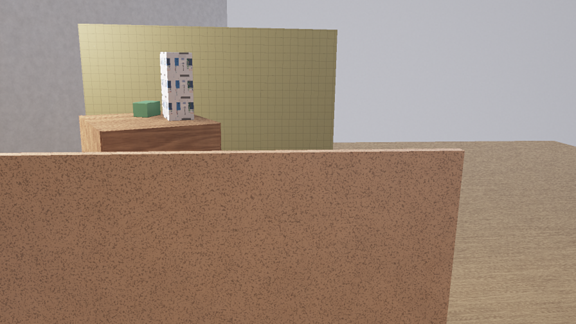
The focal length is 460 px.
Of the block at (146,108) and the surface at (419,209), the more distant from the viewpoint is the block at (146,108).
The distance from the camera to the surface at (165,116) comes out to 119.0 cm.
The estimated depth of the box at (177,85) from the camera is 113.3 cm.
The estimated depth of the surface at (336,305) from the camera is 85.2 cm.
The surface at (161,139) has a depth from the camera of 105.1 cm.
The distance from the camera to the surface at (159,150) comes out to 105.3 cm.
